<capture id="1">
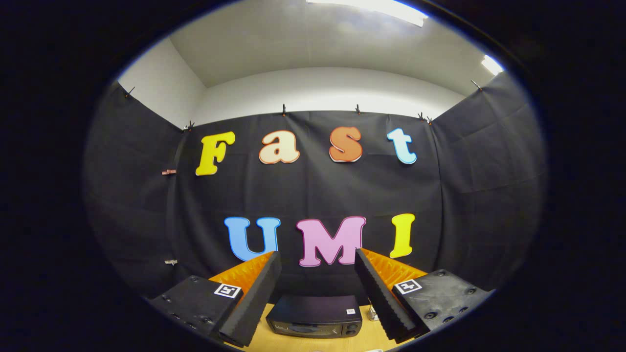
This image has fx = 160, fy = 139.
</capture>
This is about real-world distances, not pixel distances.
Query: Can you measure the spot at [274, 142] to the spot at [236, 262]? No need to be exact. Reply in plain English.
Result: Approximately 33 inches.
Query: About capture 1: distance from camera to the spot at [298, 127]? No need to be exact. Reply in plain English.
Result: About 36 inches from the camera.
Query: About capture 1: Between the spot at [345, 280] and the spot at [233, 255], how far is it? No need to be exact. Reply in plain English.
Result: 24 inches
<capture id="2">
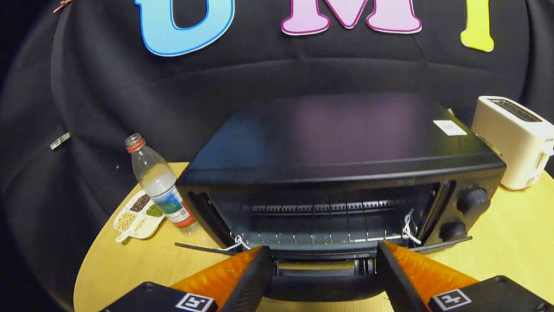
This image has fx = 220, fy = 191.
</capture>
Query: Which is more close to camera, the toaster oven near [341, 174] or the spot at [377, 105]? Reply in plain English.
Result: It looks like the toaster oven near [341, 174] is nearer.
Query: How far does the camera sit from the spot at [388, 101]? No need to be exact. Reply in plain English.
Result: 11 inches.
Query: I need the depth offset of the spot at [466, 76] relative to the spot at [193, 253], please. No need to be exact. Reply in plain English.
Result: It's 3 inches farther away.
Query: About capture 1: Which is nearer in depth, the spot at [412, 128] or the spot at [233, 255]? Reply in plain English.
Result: The spot at [233, 255] sits closer.
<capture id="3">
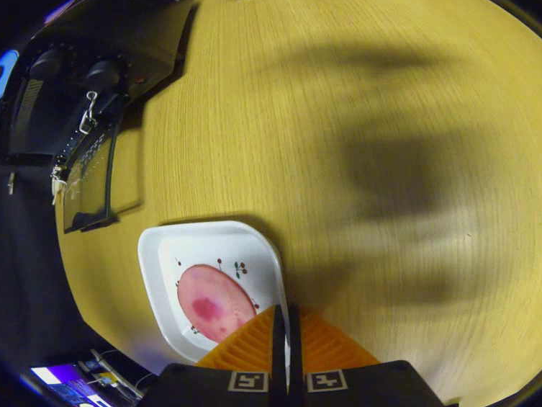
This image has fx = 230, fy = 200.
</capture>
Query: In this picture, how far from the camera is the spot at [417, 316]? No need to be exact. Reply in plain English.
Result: The camera is 4 inches from the spot at [417, 316].
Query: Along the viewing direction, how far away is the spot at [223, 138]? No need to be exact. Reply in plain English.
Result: The spot at [223, 138] sits about 7 inches away.
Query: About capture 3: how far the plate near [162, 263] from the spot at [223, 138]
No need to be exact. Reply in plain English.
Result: roughly 5 inches
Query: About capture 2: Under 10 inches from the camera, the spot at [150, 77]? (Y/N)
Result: N
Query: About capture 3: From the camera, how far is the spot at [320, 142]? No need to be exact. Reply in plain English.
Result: I'd estimate 5 inches.
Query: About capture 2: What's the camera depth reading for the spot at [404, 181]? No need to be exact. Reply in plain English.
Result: Maybe 6 inches.
